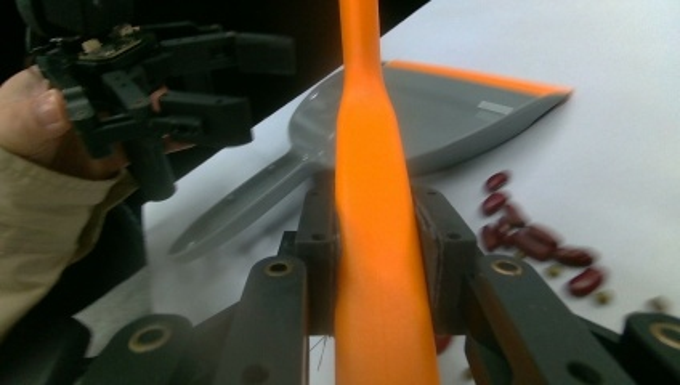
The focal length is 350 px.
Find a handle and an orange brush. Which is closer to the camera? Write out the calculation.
Handle: pixel (259, 194), depth ≈ 21.9 cm
Orange brush: pixel (385, 355), depth ≈ 6.6 cm
Depths: 6.6 < 21.9
Answer: orange brush
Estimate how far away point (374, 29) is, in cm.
10.2
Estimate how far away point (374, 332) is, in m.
0.069
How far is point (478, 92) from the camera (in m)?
0.248
